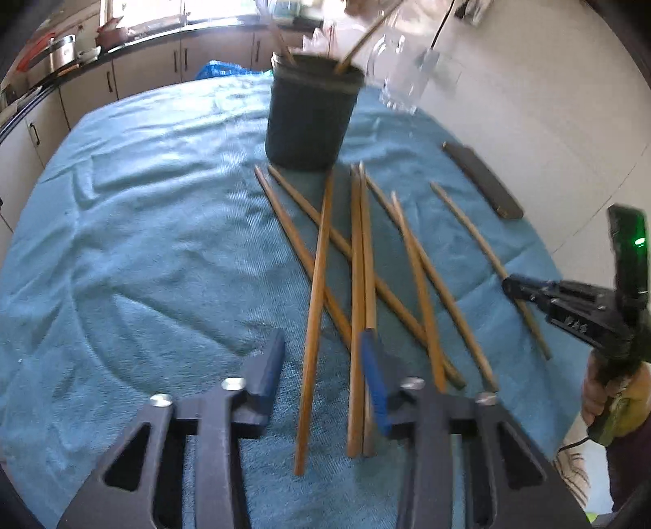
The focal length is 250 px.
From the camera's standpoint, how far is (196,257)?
0.499 ft

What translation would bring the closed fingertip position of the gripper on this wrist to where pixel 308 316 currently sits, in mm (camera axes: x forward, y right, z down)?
(18, -9, -7)

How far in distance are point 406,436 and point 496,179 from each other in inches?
16.27

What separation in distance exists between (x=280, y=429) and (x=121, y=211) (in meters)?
0.20

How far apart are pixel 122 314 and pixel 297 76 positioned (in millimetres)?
202

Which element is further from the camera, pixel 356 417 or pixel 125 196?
pixel 125 196

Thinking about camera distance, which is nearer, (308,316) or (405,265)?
(308,316)

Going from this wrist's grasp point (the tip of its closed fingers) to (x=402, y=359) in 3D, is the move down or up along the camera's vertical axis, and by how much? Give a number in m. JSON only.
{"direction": "down", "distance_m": 0.022}

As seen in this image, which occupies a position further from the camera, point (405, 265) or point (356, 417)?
point (405, 265)

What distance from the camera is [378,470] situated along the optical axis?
10.7cm

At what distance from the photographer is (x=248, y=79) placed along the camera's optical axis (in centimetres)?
34.8

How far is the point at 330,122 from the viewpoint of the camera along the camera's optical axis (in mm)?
180

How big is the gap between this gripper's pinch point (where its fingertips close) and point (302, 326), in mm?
19

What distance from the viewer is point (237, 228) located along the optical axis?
0.562ft

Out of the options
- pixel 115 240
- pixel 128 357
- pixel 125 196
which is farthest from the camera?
pixel 125 196

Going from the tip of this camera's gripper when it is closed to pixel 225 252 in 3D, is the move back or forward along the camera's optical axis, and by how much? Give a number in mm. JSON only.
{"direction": "forward", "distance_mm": 29}

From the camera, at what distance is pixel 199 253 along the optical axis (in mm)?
154

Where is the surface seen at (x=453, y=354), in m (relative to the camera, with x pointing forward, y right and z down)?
(0.156, 0.094, 0.060)

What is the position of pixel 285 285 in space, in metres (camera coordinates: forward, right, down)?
(0.157, -0.024, 0.009)

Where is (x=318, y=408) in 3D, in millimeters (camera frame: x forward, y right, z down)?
(122, -3, 75)

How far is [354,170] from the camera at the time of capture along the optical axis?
9.39 inches

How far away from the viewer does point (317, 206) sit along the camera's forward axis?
0.658 ft

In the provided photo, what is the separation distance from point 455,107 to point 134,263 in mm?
705

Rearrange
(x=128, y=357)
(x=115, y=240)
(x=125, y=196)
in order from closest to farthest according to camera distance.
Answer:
1. (x=128, y=357)
2. (x=115, y=240)
3. (x=125, y=196)

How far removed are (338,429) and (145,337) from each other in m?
0.12

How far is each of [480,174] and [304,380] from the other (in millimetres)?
372

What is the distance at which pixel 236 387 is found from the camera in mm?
70
